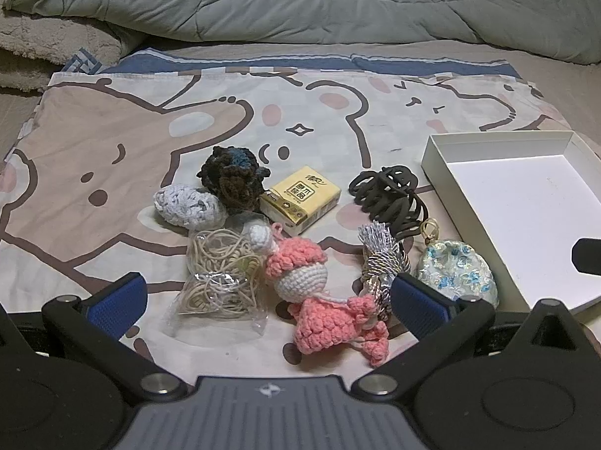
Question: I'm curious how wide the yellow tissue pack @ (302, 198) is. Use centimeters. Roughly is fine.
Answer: 8 cm

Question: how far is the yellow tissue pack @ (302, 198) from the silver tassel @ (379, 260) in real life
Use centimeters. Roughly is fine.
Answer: 10 cm

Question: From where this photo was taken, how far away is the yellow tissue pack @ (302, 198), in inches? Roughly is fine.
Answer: 15 in

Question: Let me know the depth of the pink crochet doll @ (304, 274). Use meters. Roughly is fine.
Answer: 0.29 m

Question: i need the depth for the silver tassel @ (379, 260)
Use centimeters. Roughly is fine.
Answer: 32 cm

